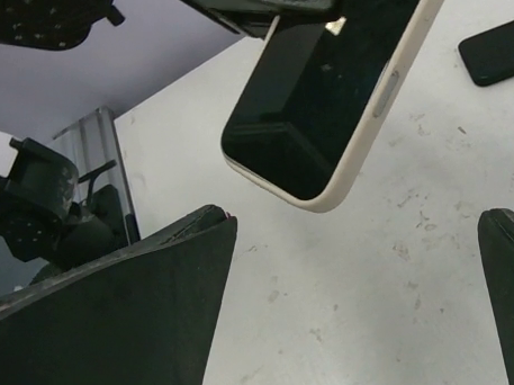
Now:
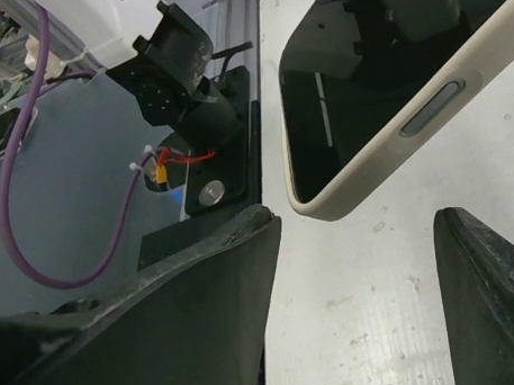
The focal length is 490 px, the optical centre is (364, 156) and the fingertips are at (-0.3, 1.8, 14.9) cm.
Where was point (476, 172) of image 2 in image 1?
[347, 225]
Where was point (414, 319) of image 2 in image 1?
[322, 365]
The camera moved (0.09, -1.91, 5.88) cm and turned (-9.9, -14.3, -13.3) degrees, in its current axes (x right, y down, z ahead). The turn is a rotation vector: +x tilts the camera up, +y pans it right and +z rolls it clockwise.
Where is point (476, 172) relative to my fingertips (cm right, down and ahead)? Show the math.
Same point in image 1: (347, 225)
Lens distortion: small
With the camera's turn undone = (347, 225) rotated by (9.9, 14.3, 13.3) degrees = (464, 149)
Parallax in y = 149 - 172 = -23 px
Pixels from centre = 149 - 156 = -7 px
Depth = (focal length * move down - pixels from centre * move ahead) / parallax = (490 * (-1.91) - (-7) * 5.88) / (-23) = (-935.9 - (-41.16)) / (-23) = -894.74 / (-23) = 38.9 cm
Right of the camera = (x - centre x) * depth / focal length = (476 - 364) * 38.9 / 490 = 8.9 cm
Down from the camera = (y - centre y) * depth / focal length = (172 - 156) * 38.9 / 490 = 1.3 cm
Offset = (right, down, depth) - fingertips = (8.9, 1.3, 38.9) - (-0.3, 1.8, 14.9) = (9.2, -0.5, 24.0) cm
Is that point where the fingertips would close? no
